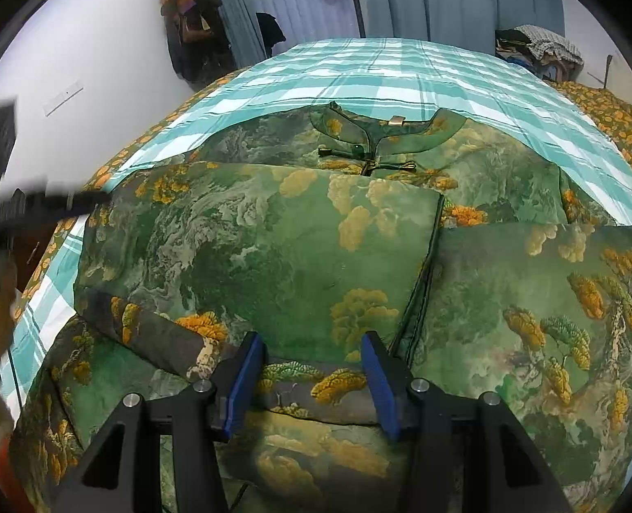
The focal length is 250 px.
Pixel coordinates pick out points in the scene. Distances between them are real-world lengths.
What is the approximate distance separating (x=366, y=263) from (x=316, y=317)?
1.37 inches

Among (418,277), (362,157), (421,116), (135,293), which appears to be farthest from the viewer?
(421,116)

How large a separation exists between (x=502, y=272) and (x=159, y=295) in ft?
0.682

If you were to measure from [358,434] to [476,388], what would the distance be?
55mm

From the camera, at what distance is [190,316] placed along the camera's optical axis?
0.426 ft

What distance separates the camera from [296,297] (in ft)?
0.393

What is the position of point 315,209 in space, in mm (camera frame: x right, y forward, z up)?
(0, 136, 26)

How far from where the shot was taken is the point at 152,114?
4.799ft

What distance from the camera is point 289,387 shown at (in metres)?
0.099

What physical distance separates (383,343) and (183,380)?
10.7cm

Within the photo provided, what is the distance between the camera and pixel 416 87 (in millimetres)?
375

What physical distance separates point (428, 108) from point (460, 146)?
177 millimetres

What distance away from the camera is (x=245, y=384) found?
0.081 metres

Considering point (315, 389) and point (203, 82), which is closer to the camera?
point (315, 389)

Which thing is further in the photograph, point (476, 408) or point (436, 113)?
point (436, 113)

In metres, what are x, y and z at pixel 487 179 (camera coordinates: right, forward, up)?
(0.138, 0.161, 0.064)

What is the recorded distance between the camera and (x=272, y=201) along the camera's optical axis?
0.145 m

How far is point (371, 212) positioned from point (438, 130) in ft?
0.541

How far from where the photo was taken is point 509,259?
0.111m

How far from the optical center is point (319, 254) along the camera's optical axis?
0.409 ft

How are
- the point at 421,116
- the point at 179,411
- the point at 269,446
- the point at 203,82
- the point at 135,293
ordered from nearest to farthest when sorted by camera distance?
1. the point at 179,411
2. the point at 269,446
3. the point at 135,293
4. the point at 421,116
5. the point at 203,82

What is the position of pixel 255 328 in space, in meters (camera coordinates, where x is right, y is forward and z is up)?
(-0.030, 0.119, -0.036)

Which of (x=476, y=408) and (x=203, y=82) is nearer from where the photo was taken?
(x=476, y=408)
